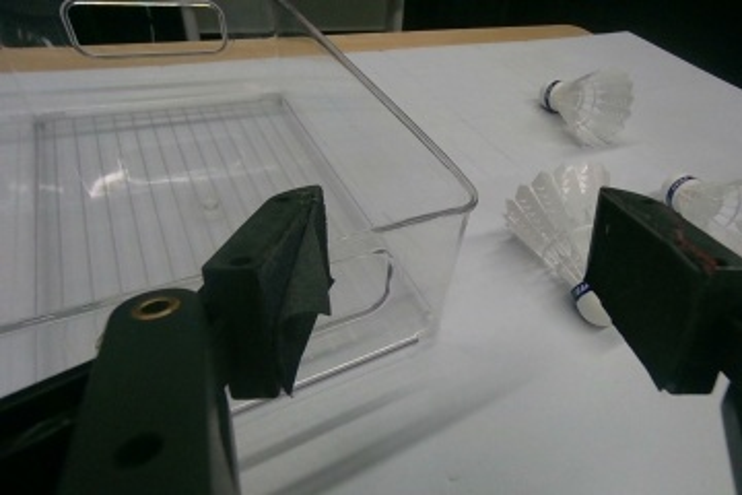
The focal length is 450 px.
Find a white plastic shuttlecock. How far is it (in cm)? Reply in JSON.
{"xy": [590, 100], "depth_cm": 36.5}
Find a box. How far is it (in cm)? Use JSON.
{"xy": [159, 133], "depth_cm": 29.1}
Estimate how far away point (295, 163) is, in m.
0.289
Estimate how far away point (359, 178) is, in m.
0.265
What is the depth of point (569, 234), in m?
0.228
